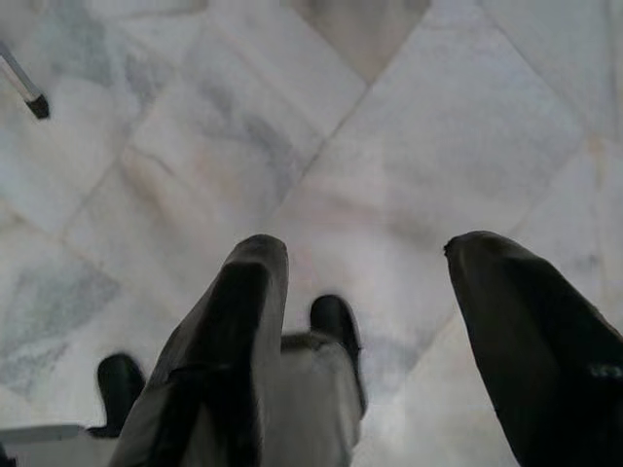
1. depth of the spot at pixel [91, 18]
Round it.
approximately 68 cm
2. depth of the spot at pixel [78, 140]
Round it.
approximately 67 cm
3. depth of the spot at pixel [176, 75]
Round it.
approximately 67 cm
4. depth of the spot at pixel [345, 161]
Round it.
approximately 66 cm
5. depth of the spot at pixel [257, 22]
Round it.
approximately 67 cm
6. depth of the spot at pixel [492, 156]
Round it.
approximately 66 cm
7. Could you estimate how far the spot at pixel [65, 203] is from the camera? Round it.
approximately 67 cm
